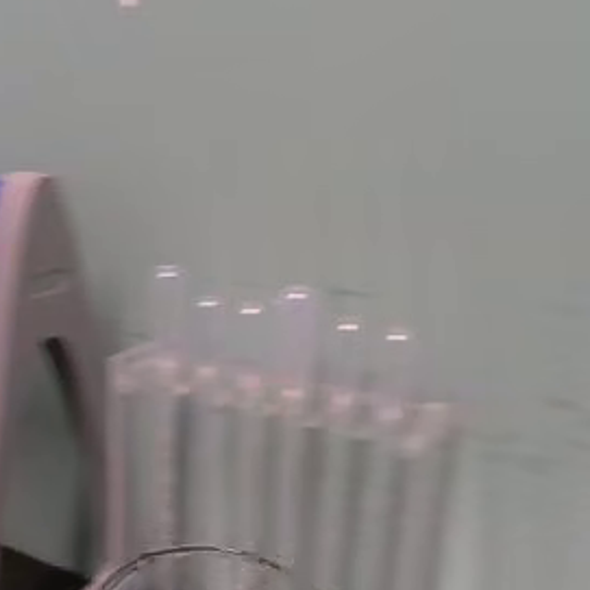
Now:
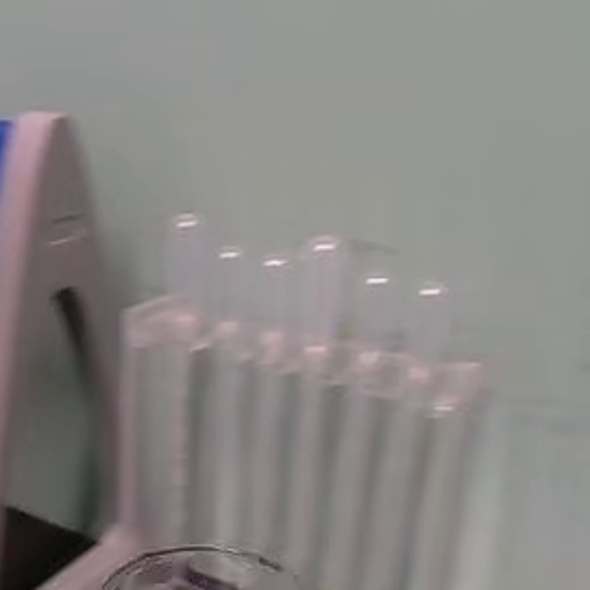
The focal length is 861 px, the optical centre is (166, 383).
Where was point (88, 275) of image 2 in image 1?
[74, 325]
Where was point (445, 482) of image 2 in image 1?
[422, 517]
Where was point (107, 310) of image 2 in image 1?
[93, 358]
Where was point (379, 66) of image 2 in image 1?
[346, 123]
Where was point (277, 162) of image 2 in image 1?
[253, 213]
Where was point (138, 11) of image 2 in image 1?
[119, 74]
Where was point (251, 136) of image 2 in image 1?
[228, 189]
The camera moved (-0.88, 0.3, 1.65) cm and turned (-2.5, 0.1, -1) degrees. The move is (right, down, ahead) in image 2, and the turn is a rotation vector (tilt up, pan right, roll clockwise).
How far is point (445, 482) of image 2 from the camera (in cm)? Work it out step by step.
Same point in image 1: (422, 517)
Lens distortion: small
Without the rotation = (422, 517) rotated by (2.5, -0.1, 1) degrees = (417, 483)
Disparity in x = 417 - 445 = -28 px
Pixels from centre = 417 - 166 = 251 px
Depth = (focal length × move right - pixels from centre × move ahead) / disparity = (861 × (-0.88) - 251 × 1.65) / (-28) = (-757.68 - 414.15) / (-28) = -1171.83 / (-28) = 41.9 cm
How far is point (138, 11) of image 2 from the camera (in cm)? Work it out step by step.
Same point in image 1: (119, 74)
Lens distortion: small
Without the rotation = (119, 74) rotated by (2.5, -0.1, 1) degrees = (123, 30)
Disparity in y = 30 - 11 = 19 px
Pixels from centre = 30 - 383 = -353 px
Depth = (focal length × move down - pixels from centre × move ahead) / disparity = (861 × 0.3 - (-353) × 1.65) / 19 = (258.3 - (-582.45)) / 19 = 840.75 / 19 = 44.2 cm
